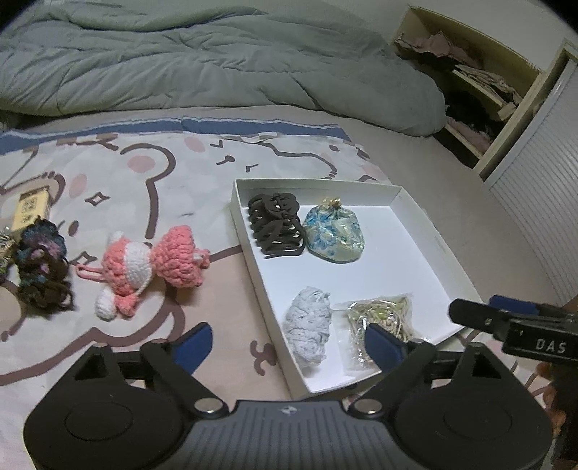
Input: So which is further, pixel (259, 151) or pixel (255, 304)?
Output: pixel (259, 151)
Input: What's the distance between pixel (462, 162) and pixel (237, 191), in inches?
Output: 42.5 inches
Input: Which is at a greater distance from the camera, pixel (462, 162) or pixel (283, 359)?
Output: pixel (462, 162)
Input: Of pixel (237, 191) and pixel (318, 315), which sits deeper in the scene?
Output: pixel (237, 191)
